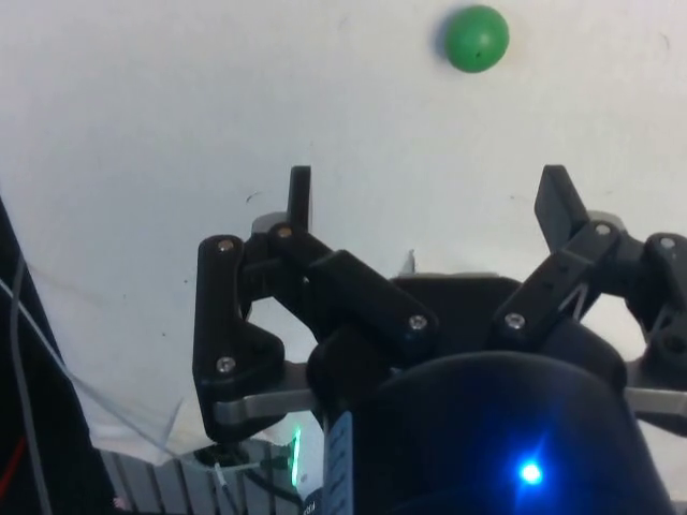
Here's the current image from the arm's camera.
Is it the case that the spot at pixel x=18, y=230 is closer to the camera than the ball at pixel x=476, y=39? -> No
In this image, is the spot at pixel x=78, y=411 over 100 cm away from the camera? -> No
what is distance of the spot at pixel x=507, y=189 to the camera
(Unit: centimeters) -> 55.1 cm
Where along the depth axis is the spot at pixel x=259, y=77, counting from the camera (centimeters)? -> 50.1 cm
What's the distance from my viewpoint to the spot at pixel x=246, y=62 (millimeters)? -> 494 mm
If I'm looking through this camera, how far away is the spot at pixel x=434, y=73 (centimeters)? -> 49.0 cm
